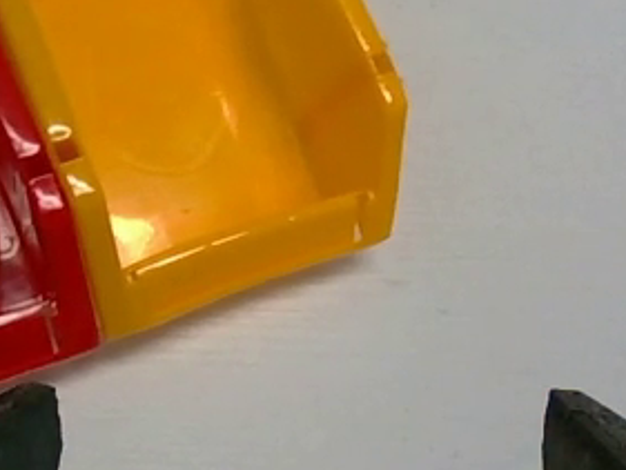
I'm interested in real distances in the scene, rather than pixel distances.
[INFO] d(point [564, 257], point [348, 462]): 14.2 cm
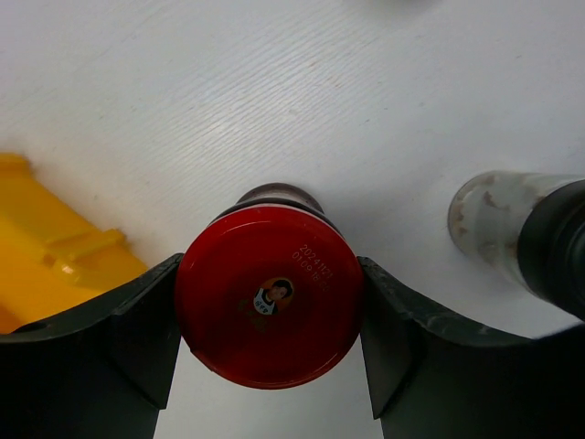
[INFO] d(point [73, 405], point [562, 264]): 17.2 cm
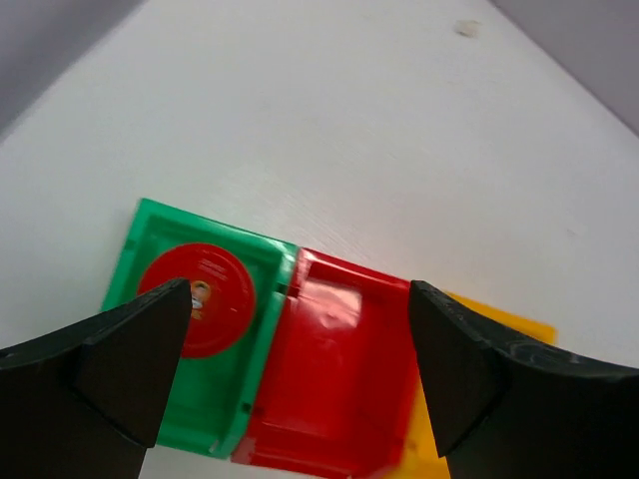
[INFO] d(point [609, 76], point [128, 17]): 53.2 cm
